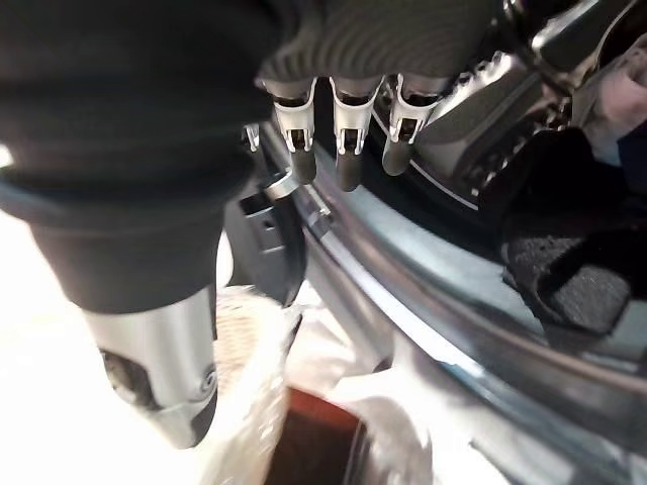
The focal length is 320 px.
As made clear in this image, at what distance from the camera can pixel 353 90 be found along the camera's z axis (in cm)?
11.9

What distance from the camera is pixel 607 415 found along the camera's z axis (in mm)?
157

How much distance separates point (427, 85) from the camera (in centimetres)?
10.0

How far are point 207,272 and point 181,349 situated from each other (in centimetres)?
2.2

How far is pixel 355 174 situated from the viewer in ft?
0.560

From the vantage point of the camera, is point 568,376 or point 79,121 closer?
point 79,121

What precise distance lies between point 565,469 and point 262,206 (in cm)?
25.8

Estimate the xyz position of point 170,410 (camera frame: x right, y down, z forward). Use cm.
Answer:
(-3.7, 4.1, 8.7)

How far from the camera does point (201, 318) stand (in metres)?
0.081

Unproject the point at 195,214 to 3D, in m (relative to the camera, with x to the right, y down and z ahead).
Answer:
(-0.021, -0.008, 0.060)

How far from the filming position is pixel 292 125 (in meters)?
0.139

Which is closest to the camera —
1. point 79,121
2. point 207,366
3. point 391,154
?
point 79,121

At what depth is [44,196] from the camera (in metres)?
0.050

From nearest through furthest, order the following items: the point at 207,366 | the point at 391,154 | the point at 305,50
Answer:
1. the point at 305,50
2. the point at 207,366
3. the point at 391,154

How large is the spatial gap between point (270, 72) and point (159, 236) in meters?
0.043

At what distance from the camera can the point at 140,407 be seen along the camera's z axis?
8.5 cm

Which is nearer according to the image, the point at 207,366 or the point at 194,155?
the point at 194,155

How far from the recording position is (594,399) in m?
0.160

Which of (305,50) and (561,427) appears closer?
(305,50)

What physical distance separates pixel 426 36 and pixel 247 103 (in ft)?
0.129

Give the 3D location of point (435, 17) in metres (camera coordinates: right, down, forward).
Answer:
(0.024, -0.045, 0.060)

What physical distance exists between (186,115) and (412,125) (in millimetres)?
115
